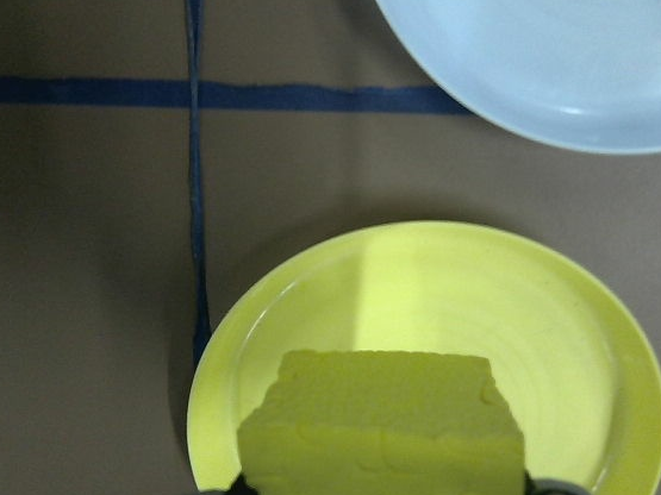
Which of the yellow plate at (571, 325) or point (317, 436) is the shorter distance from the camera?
Point (317, 436)
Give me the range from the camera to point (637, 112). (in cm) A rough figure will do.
20 centimeters
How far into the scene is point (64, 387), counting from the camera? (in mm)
245 millimeters
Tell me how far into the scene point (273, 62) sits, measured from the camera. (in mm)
206 millimeters
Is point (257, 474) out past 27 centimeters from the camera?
Nope
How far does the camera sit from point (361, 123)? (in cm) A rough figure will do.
21 centimeters
